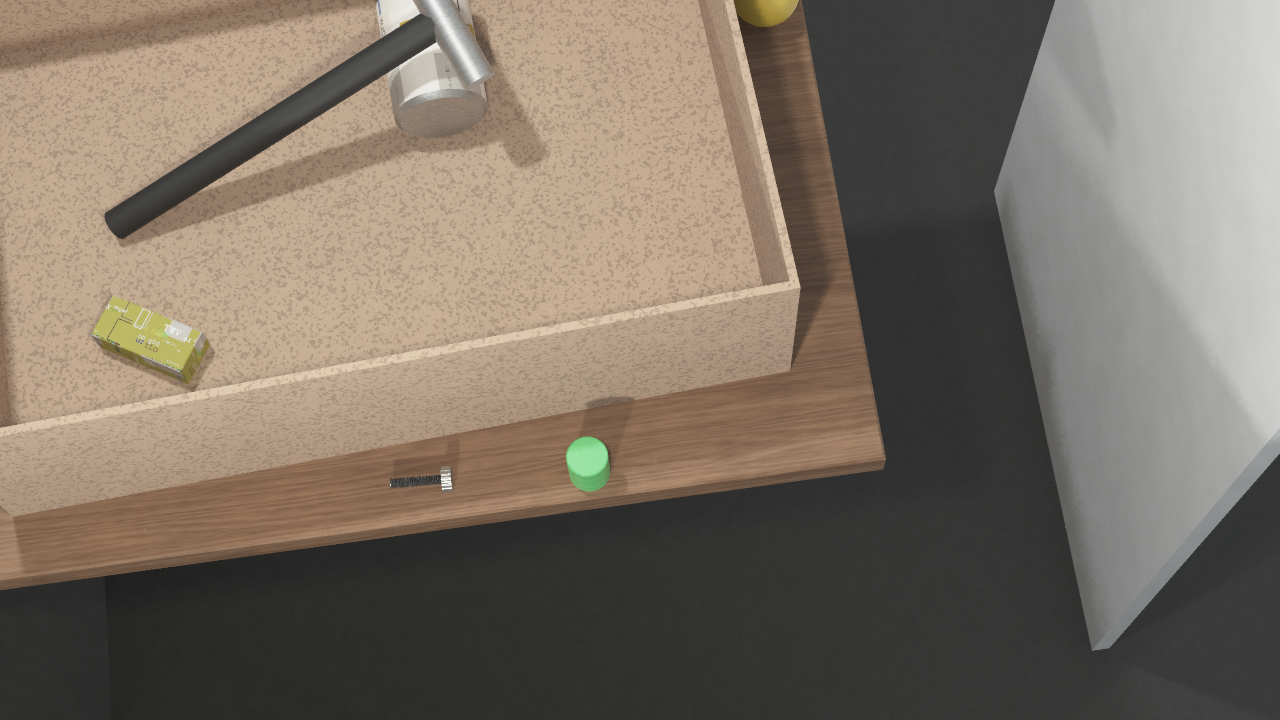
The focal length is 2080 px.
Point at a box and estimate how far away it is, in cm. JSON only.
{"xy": [150, 339], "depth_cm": 158.5}
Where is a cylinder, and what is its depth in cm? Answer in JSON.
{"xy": [588, 463], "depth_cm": 153.3}
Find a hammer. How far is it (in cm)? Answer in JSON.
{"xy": [309, 105], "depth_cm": 158.4}
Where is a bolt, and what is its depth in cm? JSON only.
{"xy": [427, 480], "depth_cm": 156.1}
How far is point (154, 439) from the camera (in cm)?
147.6
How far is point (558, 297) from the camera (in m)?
1.619
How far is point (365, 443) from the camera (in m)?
1.569
